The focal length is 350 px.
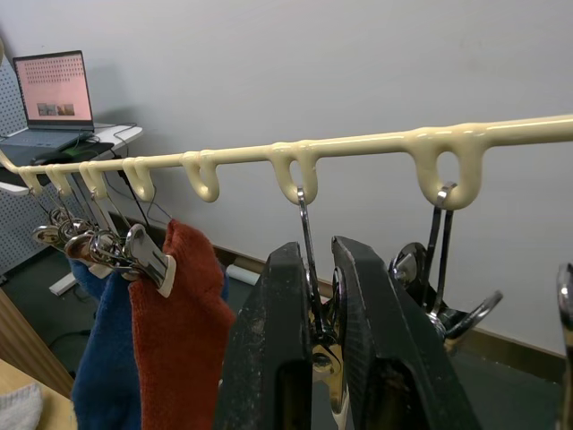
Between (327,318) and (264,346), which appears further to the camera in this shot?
(327,318)

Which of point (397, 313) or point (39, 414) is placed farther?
point (39, 414)

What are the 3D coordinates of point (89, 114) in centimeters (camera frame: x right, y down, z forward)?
(-61.6, -30.8, 109.1)

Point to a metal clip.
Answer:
[326,355]

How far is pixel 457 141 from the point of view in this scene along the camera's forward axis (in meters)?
0.09

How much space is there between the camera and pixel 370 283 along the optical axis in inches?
2.94

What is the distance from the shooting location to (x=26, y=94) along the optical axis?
1.21 m

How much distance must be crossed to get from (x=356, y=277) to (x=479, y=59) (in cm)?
76.7

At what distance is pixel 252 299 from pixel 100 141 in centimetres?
113.5

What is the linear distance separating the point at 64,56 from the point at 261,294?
1.31 metres

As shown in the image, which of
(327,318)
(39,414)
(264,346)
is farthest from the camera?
(39,414)

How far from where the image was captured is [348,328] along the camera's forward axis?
0.08 metres

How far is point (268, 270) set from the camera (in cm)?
8.2

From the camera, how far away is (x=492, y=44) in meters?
0.66

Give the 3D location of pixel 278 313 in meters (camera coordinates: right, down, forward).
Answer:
(-0.002, 0.019, 0.068)

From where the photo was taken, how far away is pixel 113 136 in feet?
3.50

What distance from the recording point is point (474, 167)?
0.10 m
